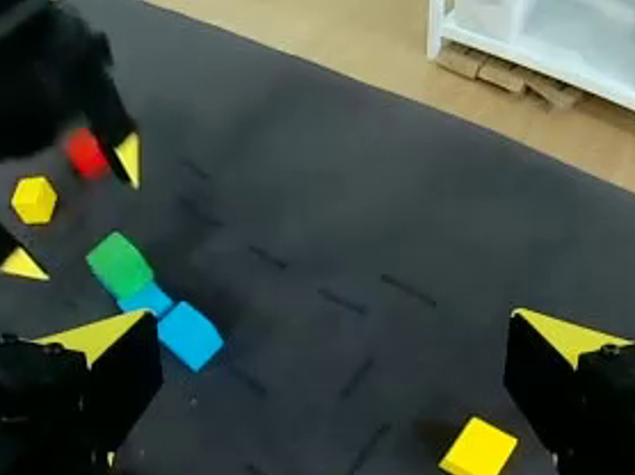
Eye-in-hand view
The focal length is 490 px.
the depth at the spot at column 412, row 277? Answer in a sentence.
It's 33.9 cm away.
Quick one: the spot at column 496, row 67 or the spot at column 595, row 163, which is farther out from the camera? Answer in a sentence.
The spot at column 496, row 67 is further away.
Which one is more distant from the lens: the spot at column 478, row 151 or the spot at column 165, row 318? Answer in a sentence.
The spot at column 478, row 151 is more distant.
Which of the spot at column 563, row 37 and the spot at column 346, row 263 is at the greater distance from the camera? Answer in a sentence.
That would be the spot at column 563, row 37.
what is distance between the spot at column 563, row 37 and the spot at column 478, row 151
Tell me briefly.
Roughly 126.1 cm.
